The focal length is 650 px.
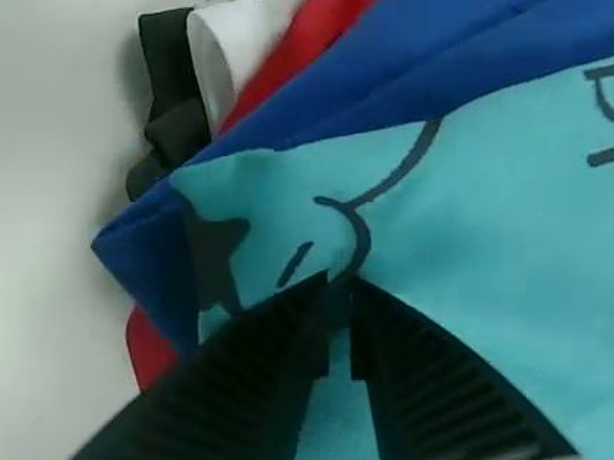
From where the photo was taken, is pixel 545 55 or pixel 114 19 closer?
pixel 545 55

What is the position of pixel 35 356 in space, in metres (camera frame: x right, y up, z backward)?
(-0.079, -0.037, -0.202)

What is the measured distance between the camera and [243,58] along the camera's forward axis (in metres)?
0.164

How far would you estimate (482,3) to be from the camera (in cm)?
14.5

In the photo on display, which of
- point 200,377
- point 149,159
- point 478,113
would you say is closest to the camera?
point 200,377

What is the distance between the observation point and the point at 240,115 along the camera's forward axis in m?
0.162

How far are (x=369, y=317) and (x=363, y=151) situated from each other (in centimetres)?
3.3

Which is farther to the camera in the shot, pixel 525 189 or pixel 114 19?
pixel 114 19

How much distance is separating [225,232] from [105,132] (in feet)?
0.292

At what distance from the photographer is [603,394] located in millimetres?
143

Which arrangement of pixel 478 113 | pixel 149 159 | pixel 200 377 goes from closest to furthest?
pixel 200 377
pixel 478 113
pixel 149 159

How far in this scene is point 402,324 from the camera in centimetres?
11.3

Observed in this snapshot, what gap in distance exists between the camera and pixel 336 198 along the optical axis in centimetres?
12.8

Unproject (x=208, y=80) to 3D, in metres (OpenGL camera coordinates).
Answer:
(-0.026, 0.040, -0.174)

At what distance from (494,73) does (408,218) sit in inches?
1.61

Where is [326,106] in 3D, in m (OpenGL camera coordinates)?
(0.004, 0.027, -0.143)

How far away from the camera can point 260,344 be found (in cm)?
11.0

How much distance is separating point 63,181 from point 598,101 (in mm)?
150

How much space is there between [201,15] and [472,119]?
78mm

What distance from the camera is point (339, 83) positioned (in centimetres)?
14.2

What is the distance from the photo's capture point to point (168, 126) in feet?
0.578

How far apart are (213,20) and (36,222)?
0.268ft

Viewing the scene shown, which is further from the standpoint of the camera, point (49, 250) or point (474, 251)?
point (49, 250)
